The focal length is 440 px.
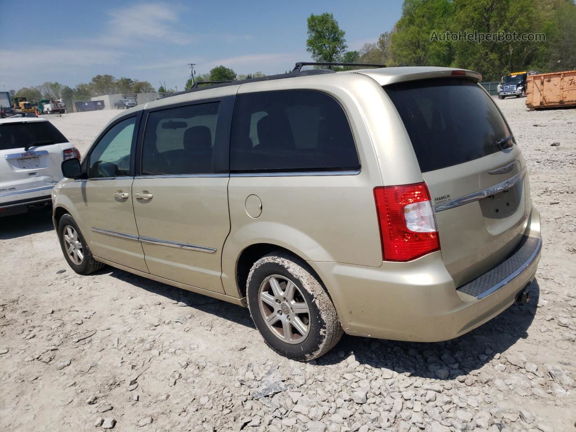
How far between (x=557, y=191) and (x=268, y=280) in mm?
5567

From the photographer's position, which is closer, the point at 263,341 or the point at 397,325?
the point at 397,325

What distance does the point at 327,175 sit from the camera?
8.56ft

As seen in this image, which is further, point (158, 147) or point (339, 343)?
point (158, 147)

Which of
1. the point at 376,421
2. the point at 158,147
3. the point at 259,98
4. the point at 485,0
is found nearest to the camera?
the point at 376,421

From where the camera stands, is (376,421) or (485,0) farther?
(485,0)

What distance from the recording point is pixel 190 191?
3.41m

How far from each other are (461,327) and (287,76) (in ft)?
6.44

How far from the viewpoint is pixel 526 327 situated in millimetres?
3244

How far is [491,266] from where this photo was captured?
278 centimetres

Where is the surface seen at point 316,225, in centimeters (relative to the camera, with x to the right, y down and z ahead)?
(17, 6, 265)

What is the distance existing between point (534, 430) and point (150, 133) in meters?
3.57

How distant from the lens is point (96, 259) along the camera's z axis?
499 cm

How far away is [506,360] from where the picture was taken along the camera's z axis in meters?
2.88

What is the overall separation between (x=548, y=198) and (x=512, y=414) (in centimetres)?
482

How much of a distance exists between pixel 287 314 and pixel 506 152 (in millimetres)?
1897

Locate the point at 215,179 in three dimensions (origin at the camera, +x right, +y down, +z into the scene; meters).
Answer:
(-0.54, -0.27, 3.24)

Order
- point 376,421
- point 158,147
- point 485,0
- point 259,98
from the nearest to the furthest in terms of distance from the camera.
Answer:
point 376,421 → point 259,98 → point 158,147 → point 485,0

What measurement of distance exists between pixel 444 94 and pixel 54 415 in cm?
326

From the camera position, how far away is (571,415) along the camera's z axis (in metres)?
2.38

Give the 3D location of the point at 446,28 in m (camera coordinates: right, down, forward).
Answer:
(25.50, -30.13, 70.06)

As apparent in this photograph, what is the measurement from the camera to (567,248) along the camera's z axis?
454cm

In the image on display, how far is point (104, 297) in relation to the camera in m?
4.61
